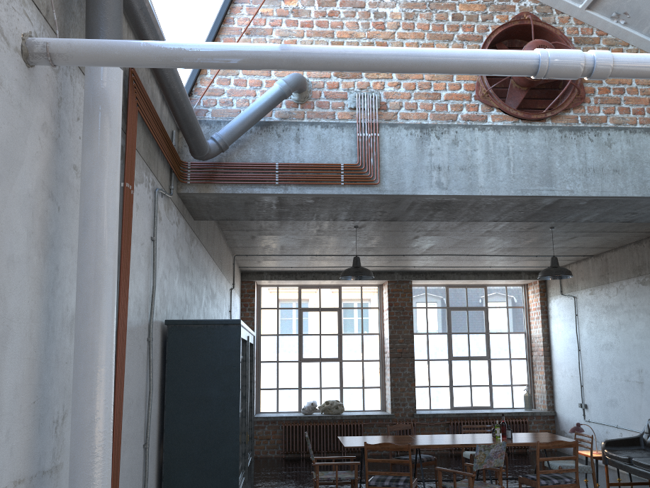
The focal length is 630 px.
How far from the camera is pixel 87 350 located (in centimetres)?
231

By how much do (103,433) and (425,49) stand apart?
1850 millimetres

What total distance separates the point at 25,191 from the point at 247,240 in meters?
7.83

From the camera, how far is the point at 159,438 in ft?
15.4

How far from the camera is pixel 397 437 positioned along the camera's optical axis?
8774mm

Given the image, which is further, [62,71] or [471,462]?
[471,462]

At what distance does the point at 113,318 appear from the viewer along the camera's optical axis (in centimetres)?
239

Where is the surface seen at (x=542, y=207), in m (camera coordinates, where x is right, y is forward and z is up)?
(2.12, 6.11, 0.36)

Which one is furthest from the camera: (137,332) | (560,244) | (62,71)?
(560,244)

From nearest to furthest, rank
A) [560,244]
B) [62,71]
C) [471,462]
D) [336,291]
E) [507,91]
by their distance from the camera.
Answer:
[62,71] → [507,91] → [471,462] → [560,244] → [336,291]

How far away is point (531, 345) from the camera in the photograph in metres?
14.5

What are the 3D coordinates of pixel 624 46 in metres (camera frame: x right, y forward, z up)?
(2.91, 6.11, 1.92)

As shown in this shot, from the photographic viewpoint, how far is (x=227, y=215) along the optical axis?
6.31m

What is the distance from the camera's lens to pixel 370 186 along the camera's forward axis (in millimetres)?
5576

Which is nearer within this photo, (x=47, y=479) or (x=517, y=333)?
(x=47, y=479)

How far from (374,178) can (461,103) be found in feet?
3.82

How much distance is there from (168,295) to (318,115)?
83.2 inches

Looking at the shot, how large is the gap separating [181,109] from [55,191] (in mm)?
1844

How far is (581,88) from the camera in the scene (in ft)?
19.5

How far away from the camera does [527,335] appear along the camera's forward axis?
14.6 metres

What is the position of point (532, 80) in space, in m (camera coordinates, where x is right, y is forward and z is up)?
(1.92, 5.81, 1.51)

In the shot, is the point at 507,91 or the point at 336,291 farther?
the point at 336,291

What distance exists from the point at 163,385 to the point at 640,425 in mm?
8686
